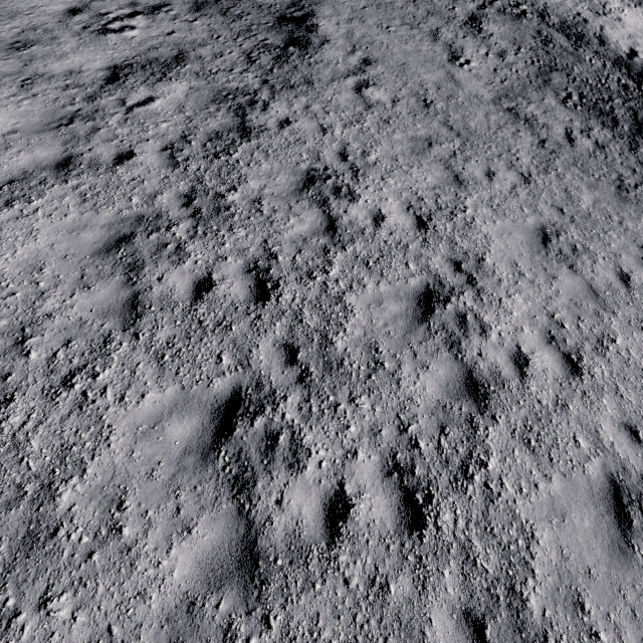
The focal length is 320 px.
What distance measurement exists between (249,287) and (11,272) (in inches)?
152

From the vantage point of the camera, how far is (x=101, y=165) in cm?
694

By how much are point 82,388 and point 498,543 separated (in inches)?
238

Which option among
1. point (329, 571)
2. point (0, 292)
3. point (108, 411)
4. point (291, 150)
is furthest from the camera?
point (291, 150)

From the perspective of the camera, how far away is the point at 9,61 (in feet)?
28.0

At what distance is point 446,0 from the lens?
14953mm

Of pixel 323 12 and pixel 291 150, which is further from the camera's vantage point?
pixel 323 12

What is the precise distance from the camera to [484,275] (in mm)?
6805

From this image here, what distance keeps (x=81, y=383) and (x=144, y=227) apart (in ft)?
10.3

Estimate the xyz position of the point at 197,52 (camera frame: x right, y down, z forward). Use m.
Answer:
(-3.93, -8.50, 10.17)

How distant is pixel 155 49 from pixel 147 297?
30.9 feet

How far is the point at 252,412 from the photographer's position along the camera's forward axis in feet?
15.3

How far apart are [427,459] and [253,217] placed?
18.2ft

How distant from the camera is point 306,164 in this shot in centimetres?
799

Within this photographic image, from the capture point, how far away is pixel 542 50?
13.5m

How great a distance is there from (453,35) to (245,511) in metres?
18.1

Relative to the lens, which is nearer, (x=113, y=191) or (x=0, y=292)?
(x=0, y=292)

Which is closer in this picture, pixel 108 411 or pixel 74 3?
pixel 108 411

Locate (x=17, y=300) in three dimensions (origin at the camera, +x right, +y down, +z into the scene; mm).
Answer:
(-4789, -325, 5066)

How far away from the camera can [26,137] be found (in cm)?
709

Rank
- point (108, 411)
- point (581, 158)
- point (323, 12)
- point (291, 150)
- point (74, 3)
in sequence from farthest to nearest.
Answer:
point (323, 12) → point (74, 3) → point (581, 158) → point (291, 150) → point (108, 411)

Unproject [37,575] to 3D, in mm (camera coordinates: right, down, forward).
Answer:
(-3061, 2736, 3467)

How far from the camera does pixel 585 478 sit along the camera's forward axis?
484 cm
